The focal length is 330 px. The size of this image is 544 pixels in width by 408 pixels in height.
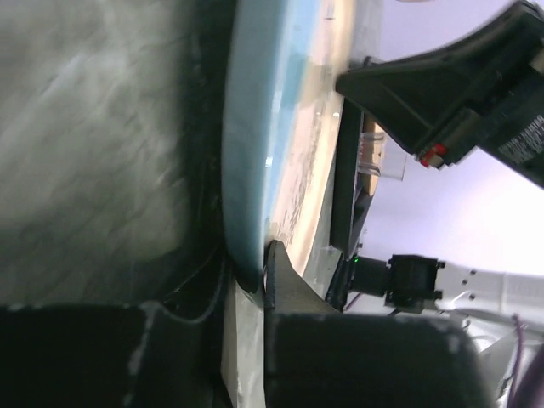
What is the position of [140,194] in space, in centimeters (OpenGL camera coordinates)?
(-3.8, 0.4, -9.8)

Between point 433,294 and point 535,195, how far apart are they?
384 millimetres

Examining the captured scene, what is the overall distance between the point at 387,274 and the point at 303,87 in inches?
16.88

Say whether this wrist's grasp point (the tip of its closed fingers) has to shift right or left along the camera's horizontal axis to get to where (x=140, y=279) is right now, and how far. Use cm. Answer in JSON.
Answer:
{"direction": "left", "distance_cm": 3.5}

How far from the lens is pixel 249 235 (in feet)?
0.377

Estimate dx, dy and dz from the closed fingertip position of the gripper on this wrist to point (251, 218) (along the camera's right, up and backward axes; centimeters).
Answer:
(-0.1, 1.4, 3.8)

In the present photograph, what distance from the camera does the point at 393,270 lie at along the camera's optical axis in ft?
1.756

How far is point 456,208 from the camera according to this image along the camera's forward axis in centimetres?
75.0

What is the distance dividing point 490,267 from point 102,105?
0.920 m

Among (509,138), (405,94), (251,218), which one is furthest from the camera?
(405,94)

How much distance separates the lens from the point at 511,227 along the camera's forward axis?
72.2cm

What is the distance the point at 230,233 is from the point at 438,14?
67.1 centimetres

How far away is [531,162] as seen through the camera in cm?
20.7

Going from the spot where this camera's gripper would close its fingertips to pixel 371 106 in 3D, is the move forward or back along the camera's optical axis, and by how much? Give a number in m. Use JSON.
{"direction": "forward", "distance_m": 0.099}

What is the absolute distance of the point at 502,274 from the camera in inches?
18.62

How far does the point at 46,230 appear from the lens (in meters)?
0.073

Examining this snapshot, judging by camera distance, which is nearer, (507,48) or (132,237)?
(132,237)

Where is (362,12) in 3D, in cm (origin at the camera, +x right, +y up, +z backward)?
(10.9, 23.0, -39.0)

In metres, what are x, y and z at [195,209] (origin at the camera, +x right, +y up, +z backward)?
(-0.029, -0.001, -0.127)

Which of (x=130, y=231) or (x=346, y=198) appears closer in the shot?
(x=130, y=231)

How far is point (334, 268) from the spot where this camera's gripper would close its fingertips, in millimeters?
348

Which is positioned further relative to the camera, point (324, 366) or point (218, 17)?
point (218, 17)

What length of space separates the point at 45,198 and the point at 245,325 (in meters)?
0.145

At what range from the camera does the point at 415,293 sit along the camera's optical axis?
0.501 metres

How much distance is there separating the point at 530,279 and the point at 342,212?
11.84 inches

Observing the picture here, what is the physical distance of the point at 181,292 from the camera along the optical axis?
0.085 meters

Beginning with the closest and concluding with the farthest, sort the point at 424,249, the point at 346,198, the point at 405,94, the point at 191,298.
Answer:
the point at 191,298 < the point at 405,94 < the point at 346,198 < the point at 424,249
